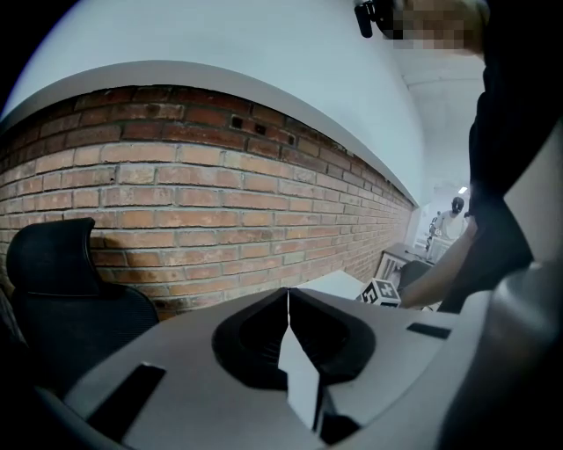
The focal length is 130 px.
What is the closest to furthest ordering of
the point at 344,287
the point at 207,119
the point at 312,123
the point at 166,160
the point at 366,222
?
the point at 166,160
the point at 207,119
the point at 312,123
the point at 344,287
the point at 366,222

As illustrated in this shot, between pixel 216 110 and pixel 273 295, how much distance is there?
0.465 m

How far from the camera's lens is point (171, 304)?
0.337 meters

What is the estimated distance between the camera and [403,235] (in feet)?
6.399

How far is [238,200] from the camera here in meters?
0.395

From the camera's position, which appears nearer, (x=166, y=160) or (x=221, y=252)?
(x=166, y=160)

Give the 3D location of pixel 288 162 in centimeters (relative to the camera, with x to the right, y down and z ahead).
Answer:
(2.1, -22.4, 45.1)

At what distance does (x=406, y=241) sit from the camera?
2.217 m

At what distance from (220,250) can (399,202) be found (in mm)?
1934

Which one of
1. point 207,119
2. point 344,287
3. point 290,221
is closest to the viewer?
point 207,119

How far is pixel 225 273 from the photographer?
42.4 cm

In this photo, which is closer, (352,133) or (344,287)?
(352,133)

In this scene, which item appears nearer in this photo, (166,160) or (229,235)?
(166,160)

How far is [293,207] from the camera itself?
0.509 meters

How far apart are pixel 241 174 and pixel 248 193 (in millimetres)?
64

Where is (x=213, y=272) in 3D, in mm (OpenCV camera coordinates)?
(-233, 163, 400)

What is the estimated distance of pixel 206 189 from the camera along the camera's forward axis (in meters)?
0.338

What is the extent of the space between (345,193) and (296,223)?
344 mm

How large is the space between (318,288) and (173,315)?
2.122ft

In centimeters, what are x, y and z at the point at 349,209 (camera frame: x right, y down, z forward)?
(38.6, -8.5, 72.0)

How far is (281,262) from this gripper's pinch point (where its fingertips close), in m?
0.445

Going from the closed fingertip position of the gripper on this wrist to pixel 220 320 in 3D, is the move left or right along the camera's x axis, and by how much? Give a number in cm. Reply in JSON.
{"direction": "left", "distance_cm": 4.2}

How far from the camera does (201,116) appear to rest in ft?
0.896

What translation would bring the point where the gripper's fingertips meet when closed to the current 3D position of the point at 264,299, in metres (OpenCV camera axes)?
(-0.021, 0.001, -0.022)

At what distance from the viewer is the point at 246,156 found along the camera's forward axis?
37.3 cm

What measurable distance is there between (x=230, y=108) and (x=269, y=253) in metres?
0.507

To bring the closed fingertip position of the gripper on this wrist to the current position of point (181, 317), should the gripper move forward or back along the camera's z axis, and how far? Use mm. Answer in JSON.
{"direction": "back", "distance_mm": 55}
